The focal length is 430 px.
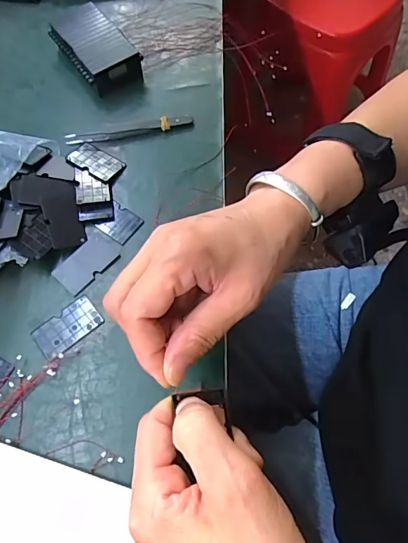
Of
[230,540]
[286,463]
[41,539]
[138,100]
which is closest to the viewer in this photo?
[230,540]

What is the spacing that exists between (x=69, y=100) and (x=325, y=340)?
36.8 centimetres

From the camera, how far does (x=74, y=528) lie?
0.881ft

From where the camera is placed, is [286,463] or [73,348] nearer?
[73,348]

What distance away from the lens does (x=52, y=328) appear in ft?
1.058

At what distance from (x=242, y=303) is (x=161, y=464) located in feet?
0.293

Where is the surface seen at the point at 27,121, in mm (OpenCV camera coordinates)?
(-174, -149, 410)

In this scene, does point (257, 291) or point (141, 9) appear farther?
point (141, 9)

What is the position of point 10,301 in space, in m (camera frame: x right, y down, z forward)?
(-0.151, 0.023, 0.332)

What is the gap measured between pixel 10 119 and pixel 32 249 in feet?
0.550

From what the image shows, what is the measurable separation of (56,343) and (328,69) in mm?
908

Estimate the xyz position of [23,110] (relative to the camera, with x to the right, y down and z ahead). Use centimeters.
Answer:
(-18.0, -16.0, 41.3)

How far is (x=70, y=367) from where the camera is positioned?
31.1 cm

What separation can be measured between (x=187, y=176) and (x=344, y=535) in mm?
354

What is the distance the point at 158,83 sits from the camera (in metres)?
0.418

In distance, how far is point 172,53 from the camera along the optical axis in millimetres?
431

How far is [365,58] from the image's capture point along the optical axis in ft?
3.111

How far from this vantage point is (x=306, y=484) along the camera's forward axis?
0.440 metres

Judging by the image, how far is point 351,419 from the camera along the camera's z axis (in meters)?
0.387

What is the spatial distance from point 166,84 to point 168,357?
297 mm

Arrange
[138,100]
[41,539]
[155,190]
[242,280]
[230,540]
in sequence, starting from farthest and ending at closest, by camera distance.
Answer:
[138,100] → [155,190] → [41,539] → [242,280] → [230,540]

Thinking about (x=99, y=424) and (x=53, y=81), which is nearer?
(x=99, y=424)

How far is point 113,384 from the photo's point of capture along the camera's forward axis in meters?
0.307
